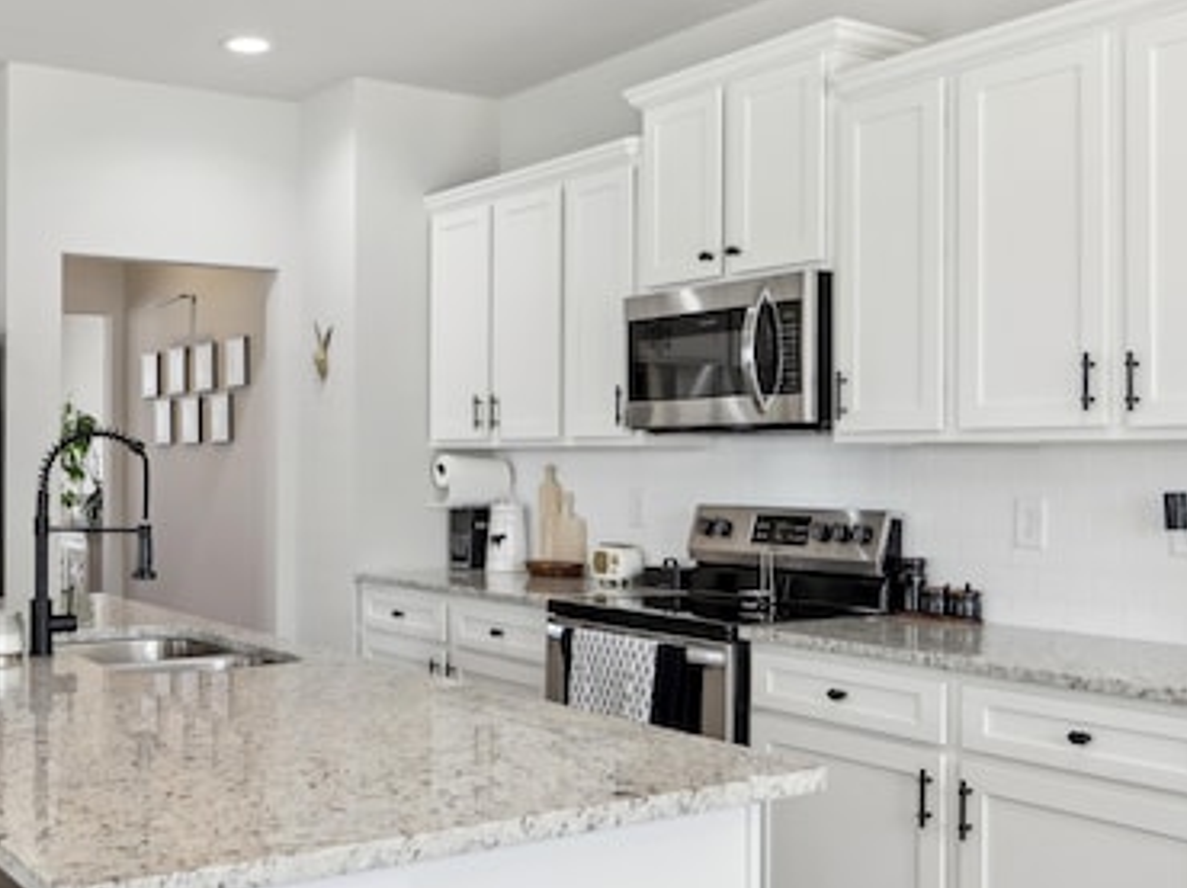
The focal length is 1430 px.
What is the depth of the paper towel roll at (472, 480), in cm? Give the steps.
Opposite edges: (431, 480), (514, 480)
Real size ≈ 31.0 cm
Apparent size = 514 - 431 = 83 px
Depth = focal length × real size / apparent size = 1430 × 31.0 / 83 = 534.1 cm
